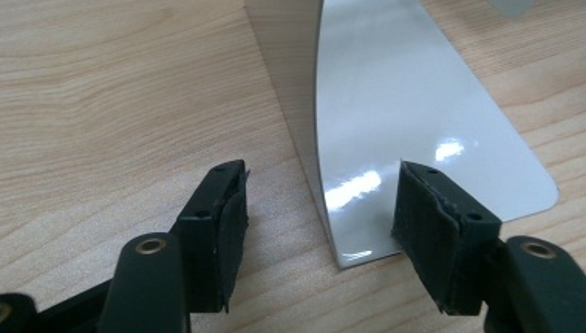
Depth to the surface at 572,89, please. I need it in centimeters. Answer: About 15 cm.
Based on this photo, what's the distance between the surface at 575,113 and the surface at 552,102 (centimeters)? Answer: About 1 cm.
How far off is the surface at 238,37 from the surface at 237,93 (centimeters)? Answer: About 3 cm.
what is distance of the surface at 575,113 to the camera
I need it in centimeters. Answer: About 14 cm.
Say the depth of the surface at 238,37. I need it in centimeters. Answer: About 16 cm.
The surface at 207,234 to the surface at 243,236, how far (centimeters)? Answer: About 3 cm.
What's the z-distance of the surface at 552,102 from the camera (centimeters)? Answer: About 14 cm.
